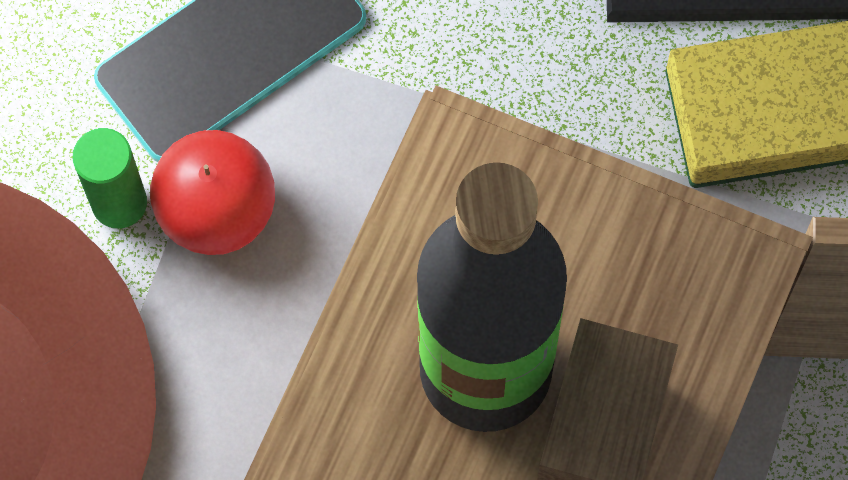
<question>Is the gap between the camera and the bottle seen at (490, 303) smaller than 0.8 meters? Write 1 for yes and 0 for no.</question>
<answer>0</answer>
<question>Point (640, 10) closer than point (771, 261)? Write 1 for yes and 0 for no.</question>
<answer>0</answer>
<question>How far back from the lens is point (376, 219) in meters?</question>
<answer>around 1.17 meters</answer>
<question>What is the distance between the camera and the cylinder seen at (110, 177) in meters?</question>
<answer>around 1.30 meters</answer>
